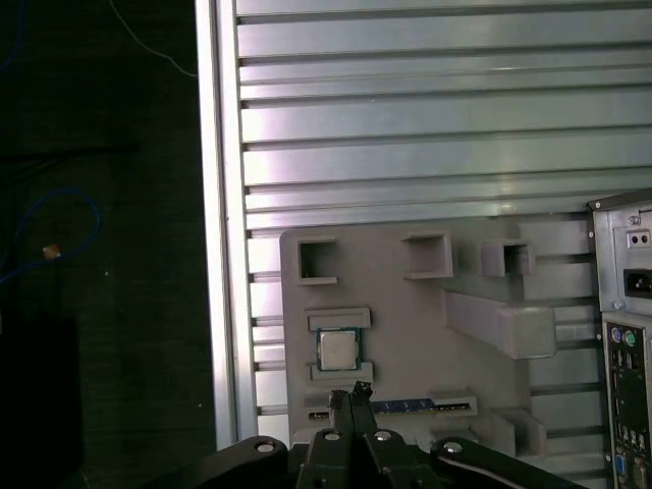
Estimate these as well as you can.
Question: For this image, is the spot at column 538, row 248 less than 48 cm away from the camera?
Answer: Yes.

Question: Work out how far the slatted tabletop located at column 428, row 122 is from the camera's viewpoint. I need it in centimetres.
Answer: 37.4 cm.

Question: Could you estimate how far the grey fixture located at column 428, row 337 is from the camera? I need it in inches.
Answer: 14.2 in.

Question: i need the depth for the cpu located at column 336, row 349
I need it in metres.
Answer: 0.346 m.

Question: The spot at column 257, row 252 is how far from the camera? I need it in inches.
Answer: 14.5 in.

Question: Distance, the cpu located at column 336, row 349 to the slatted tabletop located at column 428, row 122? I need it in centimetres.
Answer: 22.3 cm.

